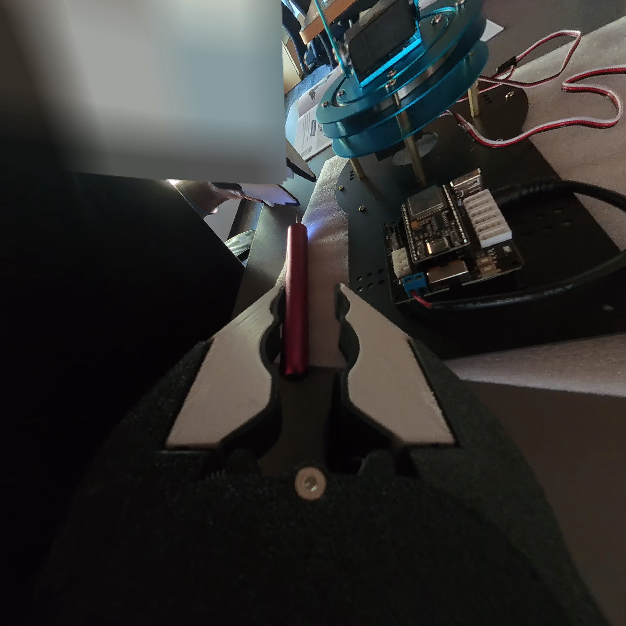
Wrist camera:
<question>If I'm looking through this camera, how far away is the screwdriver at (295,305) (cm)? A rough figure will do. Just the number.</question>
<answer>20</answer>
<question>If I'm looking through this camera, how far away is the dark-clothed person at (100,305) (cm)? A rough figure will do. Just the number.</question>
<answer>19</answer>
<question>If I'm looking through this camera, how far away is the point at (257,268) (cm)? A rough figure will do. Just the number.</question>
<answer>31</answer>
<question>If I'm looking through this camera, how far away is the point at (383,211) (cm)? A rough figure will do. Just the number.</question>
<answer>22</answer>
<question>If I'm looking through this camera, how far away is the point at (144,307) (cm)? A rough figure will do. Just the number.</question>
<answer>22</answer>
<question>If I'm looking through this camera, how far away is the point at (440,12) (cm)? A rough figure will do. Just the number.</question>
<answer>18</answer>
